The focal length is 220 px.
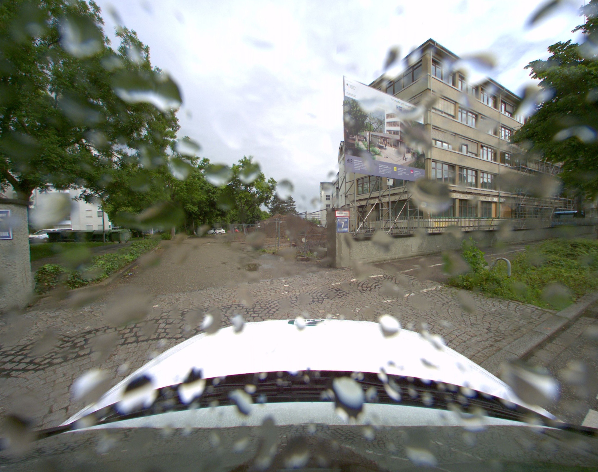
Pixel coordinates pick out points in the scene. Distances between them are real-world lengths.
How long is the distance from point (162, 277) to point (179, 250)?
9.17 metres

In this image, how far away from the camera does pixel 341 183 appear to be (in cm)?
926

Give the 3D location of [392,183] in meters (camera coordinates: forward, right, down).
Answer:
(9.78, 3.90, -2.22)

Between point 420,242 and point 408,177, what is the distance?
2.90m

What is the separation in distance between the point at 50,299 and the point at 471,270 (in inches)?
358

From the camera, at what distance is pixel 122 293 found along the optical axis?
193 inches

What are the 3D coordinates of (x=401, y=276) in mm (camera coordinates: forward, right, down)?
(6212, 2730, 1155)

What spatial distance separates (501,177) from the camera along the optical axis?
33590 millimetres

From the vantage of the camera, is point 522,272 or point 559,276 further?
point 522,272

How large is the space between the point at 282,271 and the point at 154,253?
9.92 meters

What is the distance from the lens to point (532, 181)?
36.0 m

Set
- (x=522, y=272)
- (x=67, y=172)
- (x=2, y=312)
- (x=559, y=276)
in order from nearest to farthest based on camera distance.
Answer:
(x=2, y=312) → (x=559, y=276) → (x=522, y=272) → (x=67, y=172)

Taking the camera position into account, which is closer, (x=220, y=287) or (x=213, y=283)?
(x=220, y=287)

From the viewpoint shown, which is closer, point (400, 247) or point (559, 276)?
point (559, 276)

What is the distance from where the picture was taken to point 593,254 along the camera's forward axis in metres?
6.33

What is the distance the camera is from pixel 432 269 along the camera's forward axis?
701 centimetres

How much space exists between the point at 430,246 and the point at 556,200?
2377 inches

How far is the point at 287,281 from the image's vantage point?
585 cm

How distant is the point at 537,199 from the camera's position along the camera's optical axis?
4123 cm

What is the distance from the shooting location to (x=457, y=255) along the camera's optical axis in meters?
5.91

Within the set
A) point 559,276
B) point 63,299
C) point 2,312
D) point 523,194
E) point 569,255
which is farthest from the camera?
point 523,194

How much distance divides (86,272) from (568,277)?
11.3m

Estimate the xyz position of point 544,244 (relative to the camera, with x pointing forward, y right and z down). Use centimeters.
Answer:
(828, 893, 35)
